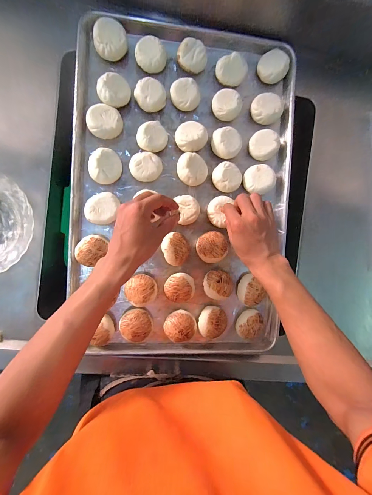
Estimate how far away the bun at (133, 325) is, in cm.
45.3
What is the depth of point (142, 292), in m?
0.428
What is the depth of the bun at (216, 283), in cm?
46.7
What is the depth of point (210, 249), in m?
0.438
